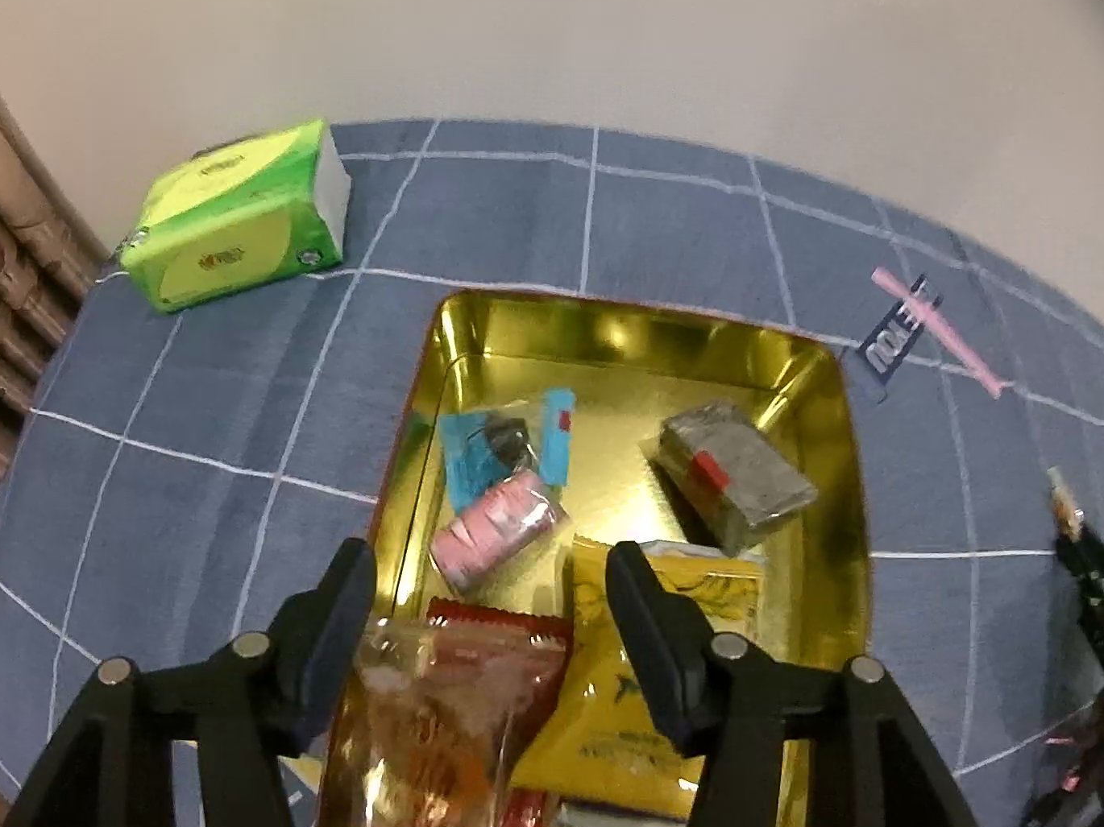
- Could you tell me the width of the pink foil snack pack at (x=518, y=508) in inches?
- 0.9 inches.
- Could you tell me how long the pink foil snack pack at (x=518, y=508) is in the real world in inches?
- 1.9 inches.
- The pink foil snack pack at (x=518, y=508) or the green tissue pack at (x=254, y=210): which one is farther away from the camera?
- The green tissue pack.
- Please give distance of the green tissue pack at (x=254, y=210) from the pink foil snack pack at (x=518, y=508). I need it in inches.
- 8.0 inches.
